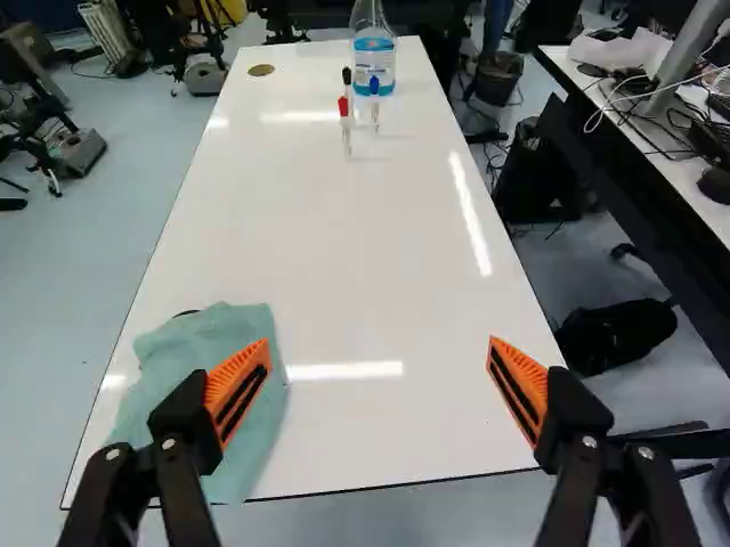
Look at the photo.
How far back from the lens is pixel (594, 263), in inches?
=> About 54.5 in
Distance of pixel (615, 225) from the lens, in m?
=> About 1.513 m
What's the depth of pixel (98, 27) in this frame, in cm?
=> About 227.7 cm
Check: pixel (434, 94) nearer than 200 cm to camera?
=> Yes
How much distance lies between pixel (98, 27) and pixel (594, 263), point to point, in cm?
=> About 435.9 cm
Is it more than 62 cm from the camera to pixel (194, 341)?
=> No
